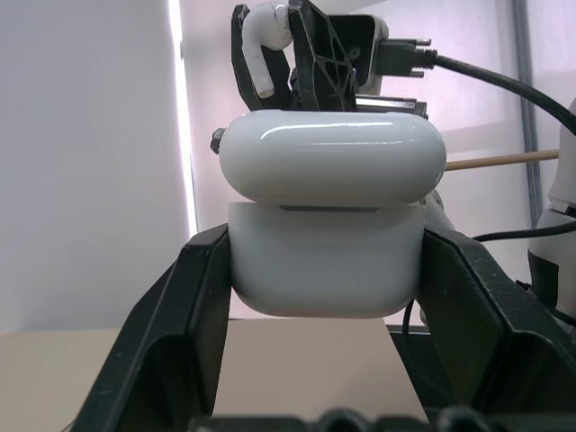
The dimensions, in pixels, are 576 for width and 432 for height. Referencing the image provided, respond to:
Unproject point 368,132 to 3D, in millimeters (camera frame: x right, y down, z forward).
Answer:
(16, -17, 72)

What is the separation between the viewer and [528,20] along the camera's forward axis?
0.96 metres

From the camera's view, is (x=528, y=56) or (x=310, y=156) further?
(x=528, y=56)

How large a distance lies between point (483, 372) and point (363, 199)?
0.04 meters

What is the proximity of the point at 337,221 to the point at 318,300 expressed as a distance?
0.02 meters

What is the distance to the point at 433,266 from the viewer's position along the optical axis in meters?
0.08

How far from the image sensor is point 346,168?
0.07m

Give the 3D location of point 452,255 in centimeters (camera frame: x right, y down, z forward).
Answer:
(3.5, 0.8, 7.4)

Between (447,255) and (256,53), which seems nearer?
(447,255)

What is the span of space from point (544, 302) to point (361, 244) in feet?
0.97

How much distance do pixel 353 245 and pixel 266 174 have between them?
2.8 cm

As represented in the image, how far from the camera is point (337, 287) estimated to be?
0.09m

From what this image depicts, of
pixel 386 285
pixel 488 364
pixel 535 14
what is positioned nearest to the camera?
pixel 488 364

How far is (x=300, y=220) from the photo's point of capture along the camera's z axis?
0.282ft

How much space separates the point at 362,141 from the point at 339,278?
0.112 feet

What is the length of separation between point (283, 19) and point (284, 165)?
5.9 cm

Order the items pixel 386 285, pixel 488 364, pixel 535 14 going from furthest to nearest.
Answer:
pixel 535 14
pixel 386 285
pixel 488 364

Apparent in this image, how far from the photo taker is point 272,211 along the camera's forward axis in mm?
86

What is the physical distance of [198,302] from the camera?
0.06 m

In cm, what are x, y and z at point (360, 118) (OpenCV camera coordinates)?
(1.5, -2.1, 7.4)

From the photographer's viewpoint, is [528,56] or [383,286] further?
[528,56]

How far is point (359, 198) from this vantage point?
76 mm

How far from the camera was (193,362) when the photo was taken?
0.06 m
